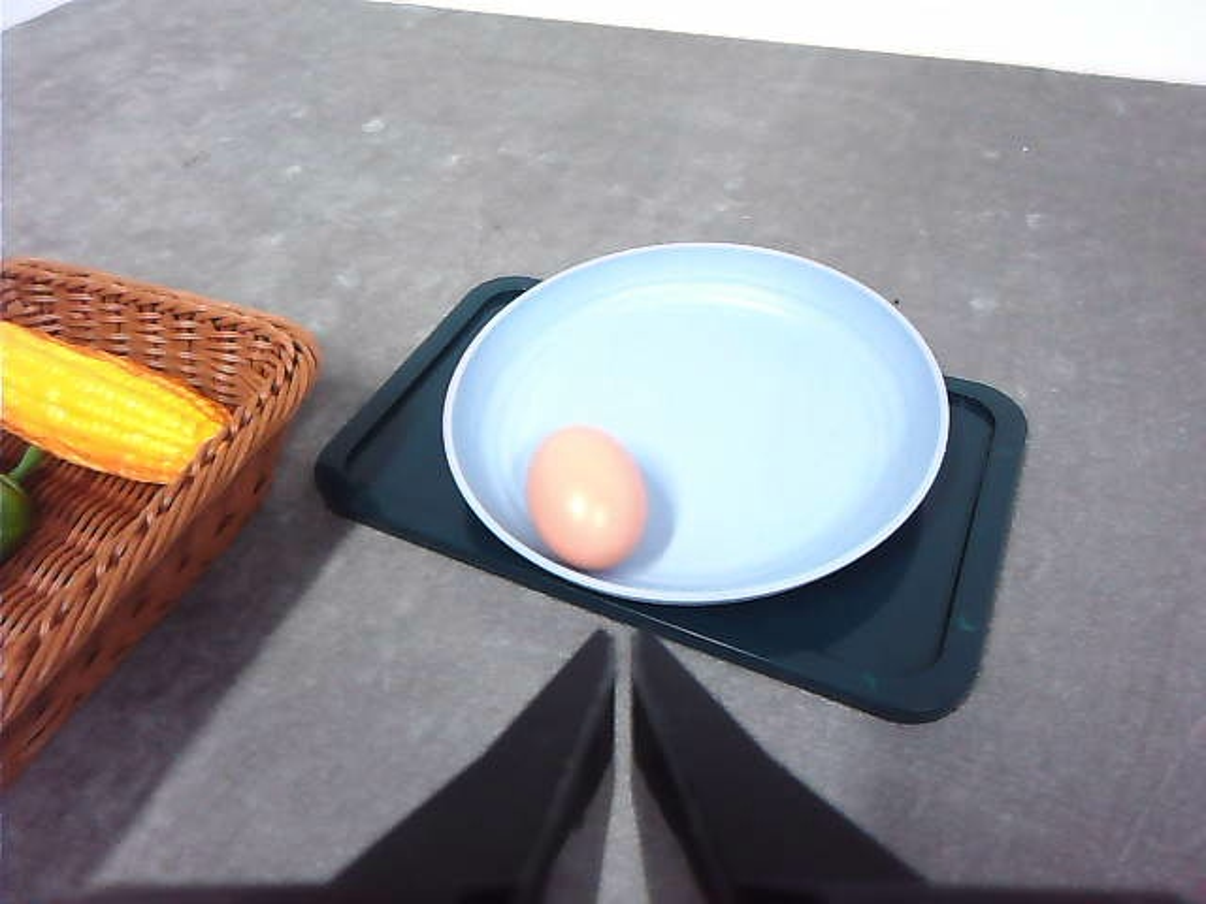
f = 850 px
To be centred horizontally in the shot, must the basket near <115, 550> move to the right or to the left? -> Right
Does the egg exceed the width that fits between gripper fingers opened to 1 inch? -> Yep
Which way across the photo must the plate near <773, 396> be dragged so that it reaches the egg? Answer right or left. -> Left
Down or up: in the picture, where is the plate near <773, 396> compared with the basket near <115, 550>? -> Up
